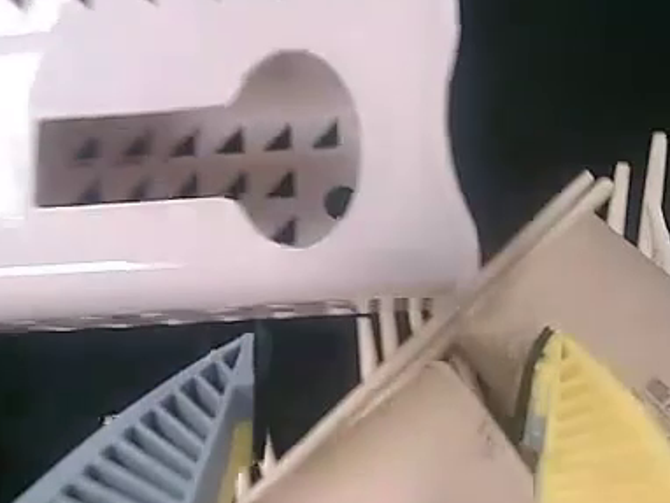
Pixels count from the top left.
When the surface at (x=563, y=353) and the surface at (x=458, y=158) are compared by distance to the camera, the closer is the surface at (x=563, y=353).
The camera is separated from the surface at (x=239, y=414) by 4.6 inches.
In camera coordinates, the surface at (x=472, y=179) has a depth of 10.1 inches.
